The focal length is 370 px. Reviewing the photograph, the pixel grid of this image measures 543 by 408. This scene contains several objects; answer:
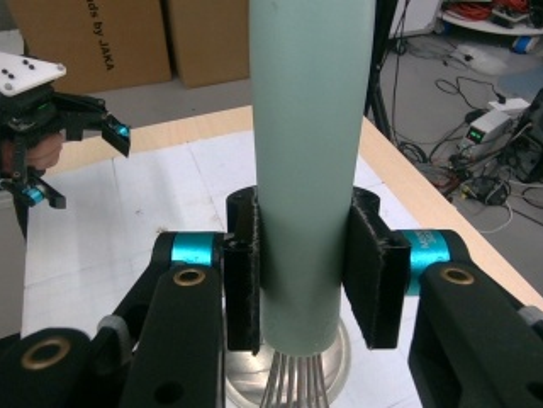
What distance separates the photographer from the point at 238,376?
1.175 ft

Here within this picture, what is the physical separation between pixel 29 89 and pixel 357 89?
39.4 cm

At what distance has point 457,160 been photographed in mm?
1594

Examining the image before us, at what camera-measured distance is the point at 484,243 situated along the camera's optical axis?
0.483 m

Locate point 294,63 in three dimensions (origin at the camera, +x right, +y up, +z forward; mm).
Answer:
(4, 27, 71)

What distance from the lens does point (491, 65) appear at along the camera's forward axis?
7.522ft

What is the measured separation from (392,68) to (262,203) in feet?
7.965

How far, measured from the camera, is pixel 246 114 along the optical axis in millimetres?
703

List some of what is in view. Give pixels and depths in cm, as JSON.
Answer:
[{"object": "pale green handle", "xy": [314, 153], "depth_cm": 7.9}]

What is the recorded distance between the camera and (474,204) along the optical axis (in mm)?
1483

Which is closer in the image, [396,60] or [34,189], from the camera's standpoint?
[34,189]

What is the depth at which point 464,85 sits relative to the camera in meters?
2.125

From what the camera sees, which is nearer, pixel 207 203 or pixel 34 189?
pixel 34 189

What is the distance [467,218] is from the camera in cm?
143.7

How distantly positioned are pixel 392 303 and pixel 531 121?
1740 mm

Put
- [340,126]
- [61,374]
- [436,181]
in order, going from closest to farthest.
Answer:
[61,374]
[340,126]
[436,181]

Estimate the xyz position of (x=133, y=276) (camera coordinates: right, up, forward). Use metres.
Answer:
(-0.167, -0.087, 0.439)

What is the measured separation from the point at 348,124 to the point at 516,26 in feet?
9.686
